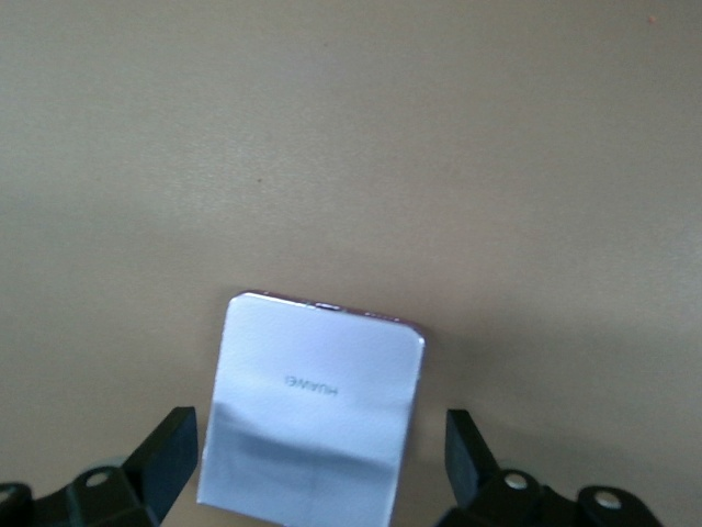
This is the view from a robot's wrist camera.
(1) Give me the fingertip distance to the phone at 313,412. (Unit: cm)
Solution: 1.0 centimeters
